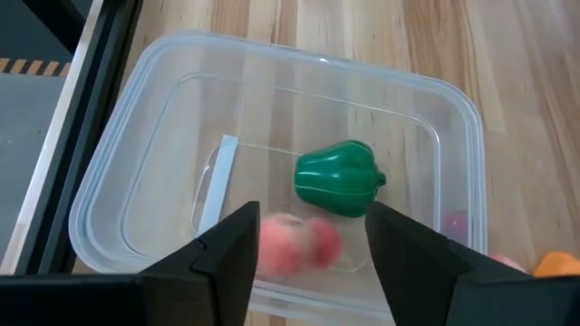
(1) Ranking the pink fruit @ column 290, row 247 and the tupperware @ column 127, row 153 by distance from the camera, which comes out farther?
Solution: pink fruit
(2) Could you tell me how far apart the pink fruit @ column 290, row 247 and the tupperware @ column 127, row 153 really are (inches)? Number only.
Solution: 4.0
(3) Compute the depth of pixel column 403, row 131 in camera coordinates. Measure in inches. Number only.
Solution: 9.4
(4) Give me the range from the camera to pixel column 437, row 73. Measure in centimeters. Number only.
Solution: 25.8
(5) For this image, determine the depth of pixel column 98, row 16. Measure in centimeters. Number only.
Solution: 24.1
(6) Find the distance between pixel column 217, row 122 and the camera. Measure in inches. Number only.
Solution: 9.1
